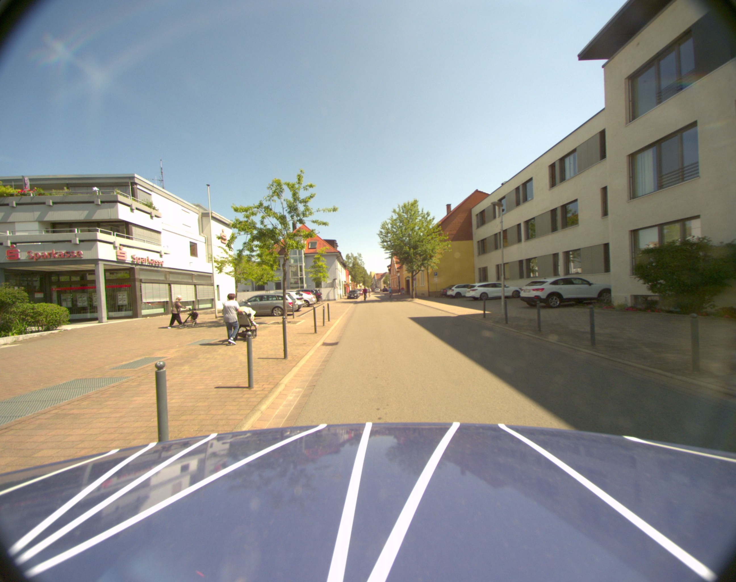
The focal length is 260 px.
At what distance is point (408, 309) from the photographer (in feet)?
59.5

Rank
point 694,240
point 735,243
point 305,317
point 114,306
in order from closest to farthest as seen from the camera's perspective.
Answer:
point 735,243, point 694,240, point 305,317, point 114,306

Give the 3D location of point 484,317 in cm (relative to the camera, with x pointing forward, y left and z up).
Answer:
(1205, -537, -112)

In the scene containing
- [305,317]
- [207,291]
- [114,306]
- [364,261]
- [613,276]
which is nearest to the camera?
[613,276]

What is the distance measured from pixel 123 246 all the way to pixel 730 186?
2687 cm

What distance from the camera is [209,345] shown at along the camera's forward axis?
27.9 feet

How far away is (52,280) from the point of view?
15929 mm

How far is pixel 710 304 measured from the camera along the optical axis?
28.5ft

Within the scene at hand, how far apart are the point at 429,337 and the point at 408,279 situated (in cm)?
4177

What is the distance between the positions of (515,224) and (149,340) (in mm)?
27037

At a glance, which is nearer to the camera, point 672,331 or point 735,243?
point 672,331

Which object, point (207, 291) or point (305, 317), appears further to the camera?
point (207, 291)

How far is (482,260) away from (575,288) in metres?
18.5

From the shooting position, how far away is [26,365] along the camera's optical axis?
21.4ft

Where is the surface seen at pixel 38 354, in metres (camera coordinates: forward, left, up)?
(7.85, 10.04, -1.83)

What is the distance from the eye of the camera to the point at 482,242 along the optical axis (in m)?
30.8

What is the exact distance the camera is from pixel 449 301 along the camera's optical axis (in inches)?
943

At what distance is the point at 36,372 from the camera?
5.91 metres

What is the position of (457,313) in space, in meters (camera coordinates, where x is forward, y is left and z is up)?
(14.28, -4.89, -1.11)

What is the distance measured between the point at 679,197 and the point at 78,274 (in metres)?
30.1

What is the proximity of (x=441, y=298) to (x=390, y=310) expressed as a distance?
1268cm

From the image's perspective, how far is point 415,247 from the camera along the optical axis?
2979cm

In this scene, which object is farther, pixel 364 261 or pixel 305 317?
pixel 364 261
